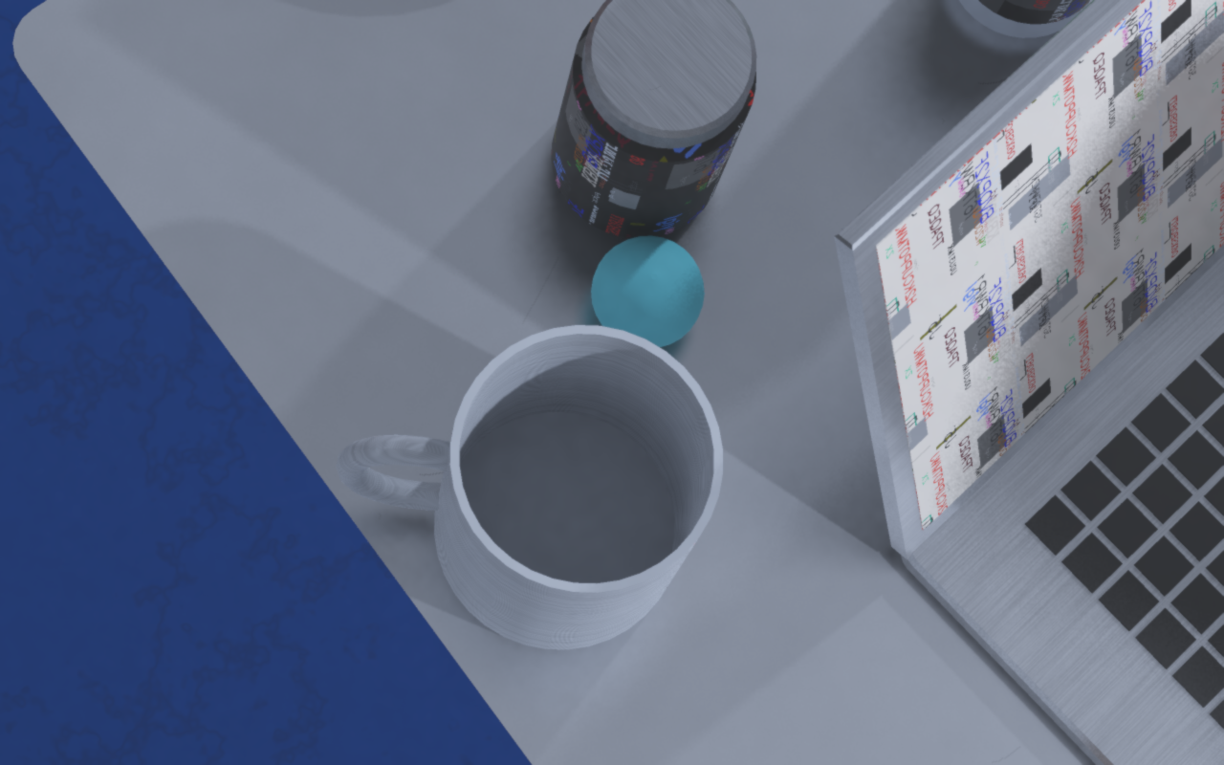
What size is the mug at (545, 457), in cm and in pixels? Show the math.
Real size ≈ 9.4 cm
Edges: (473, 383), (668, 583)
Apparent size = √((668 - 473)² + (583 - 383)²) = 279 px
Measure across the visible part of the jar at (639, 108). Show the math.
Real size ≈ 6.2 cm
Edges: (565, 90), (738, 134)
Apparent size = √((738 - 565)² + (134 - 90)²) = 179 px
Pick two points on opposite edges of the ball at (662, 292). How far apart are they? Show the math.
Real size ≈ 4.0 cm
Edges: (596, 268), (701, 307)
Apparent size = √((701 - 596)² + (307 - 268)²) = 112 px
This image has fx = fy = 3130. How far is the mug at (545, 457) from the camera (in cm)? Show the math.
Depth = focal length · real size / apparent size = 3130 · 9.4 / 279 = 105.5 cm
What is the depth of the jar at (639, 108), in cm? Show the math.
Depth = focal length · real size / apparent size = 3130 · 6.2 / 179 = 108.4 cm
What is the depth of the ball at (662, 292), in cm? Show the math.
Depth = focal length · real size / apparent size = 3130 · 4.0 / 112 = 111.8 cm
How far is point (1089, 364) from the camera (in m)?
1.143
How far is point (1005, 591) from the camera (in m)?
1.133
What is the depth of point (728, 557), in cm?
113.8
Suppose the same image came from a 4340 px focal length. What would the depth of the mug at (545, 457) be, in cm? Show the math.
Depth = focal length · real size / apparent size = 4340 · 9.4 / 279 = 146.2 cm
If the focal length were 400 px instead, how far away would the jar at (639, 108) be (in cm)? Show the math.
Depth = focal length · real size / apparent size = 400 · 6.2 / 179 = 13.9 cm
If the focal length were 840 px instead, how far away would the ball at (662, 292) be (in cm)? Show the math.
Depth = focal length · real size / apparent size = 840 · 4.0 / 112 = 30.0 cm
